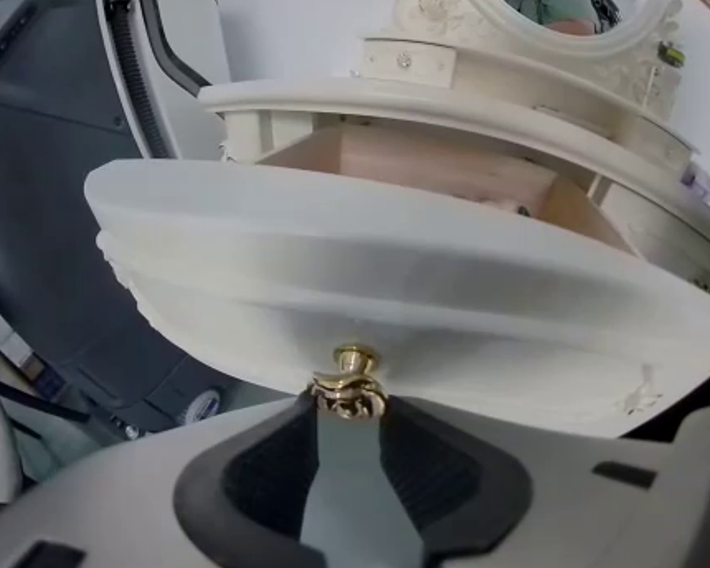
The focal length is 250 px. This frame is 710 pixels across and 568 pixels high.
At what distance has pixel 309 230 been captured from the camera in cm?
7.3

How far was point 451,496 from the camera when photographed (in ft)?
0.20

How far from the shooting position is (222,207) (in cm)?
7.6

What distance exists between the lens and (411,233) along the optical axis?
71 millimetres

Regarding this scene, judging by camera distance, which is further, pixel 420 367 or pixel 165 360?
pixel 165 360

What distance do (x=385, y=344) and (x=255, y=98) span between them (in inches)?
11.51

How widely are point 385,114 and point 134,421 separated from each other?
718mm

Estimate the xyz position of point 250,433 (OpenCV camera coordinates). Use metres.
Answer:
(-0.031, 0.045, 0.065)

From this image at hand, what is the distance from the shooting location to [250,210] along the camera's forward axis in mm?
76

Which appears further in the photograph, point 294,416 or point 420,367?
point 420,367

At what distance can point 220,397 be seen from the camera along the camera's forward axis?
0.64 metres

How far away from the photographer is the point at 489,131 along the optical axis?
0.621 feet

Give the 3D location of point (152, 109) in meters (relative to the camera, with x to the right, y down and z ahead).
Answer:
(-0.343, -0.297, 0.297)

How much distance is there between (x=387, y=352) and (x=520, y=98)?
0.62 m

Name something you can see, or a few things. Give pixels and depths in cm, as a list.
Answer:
- small brass knob (352, 387): 9.5 cm

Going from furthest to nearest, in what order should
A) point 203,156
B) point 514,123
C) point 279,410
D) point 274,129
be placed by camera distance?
point 203,156
point 274,129
point 514,123
point 279,410

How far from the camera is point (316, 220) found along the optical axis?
2.89 inches

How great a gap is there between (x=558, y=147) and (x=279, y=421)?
0.29 meters
